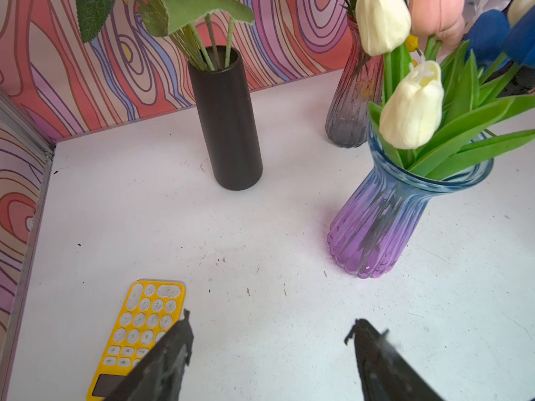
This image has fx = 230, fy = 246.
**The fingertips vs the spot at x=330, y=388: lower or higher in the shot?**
Higher

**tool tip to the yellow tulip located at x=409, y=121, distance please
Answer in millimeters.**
129 millimeters

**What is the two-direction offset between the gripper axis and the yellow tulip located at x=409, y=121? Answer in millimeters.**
Right by 80 millimeters; up by 67 millimeters

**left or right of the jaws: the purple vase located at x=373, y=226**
Right

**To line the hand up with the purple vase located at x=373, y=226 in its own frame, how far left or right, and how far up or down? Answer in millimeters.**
Right by 119 millimeters; down by 55 millimeters

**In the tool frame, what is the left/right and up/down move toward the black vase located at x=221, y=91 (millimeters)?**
Left by 63 millimeters; up by 74 millimeters

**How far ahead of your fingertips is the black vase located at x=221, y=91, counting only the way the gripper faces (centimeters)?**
26.7 centimeters

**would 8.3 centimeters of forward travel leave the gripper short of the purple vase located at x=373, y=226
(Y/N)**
Y

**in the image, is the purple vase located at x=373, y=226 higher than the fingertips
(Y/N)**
Y

